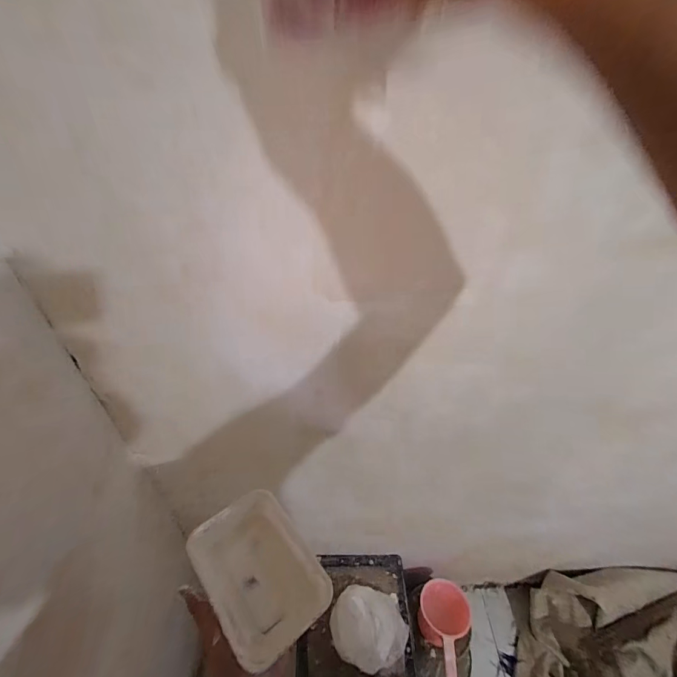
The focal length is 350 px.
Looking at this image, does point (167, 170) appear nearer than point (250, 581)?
Yes

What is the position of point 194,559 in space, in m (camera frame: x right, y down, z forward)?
(-0.174, 0.268, 0.429)

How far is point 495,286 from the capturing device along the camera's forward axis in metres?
0.44

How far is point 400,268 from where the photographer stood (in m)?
0.42

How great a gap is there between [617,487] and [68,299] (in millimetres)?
995

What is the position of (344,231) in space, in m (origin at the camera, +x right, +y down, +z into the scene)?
(0.007, -0.122, 0.396)

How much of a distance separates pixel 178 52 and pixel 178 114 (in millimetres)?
47

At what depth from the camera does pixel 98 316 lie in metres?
0.46

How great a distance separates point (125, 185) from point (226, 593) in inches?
18.61

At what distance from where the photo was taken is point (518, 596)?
120.4 cm

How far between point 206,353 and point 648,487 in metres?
0.82

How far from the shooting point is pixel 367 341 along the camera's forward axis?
0.50 metres

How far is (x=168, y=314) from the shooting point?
47.1 cm

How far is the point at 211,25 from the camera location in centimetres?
28.6

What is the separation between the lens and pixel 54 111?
308 millimetres

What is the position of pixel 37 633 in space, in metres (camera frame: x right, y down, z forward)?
(-0.380, 0.373, 0.451)

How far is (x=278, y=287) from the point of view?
0.45 metres

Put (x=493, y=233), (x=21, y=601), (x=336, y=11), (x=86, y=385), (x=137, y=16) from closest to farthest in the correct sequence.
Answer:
(x=336, y=11) < (x=137, y=16) < (x=493, y=233) < (x=21, y=601) < (x=86, y=385)

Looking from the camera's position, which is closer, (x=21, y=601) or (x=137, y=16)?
(x=137, y=16)

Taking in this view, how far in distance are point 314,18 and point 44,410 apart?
0.54 metres

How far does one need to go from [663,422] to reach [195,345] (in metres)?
0.76

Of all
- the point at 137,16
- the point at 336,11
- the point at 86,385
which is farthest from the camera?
the point at 86,385
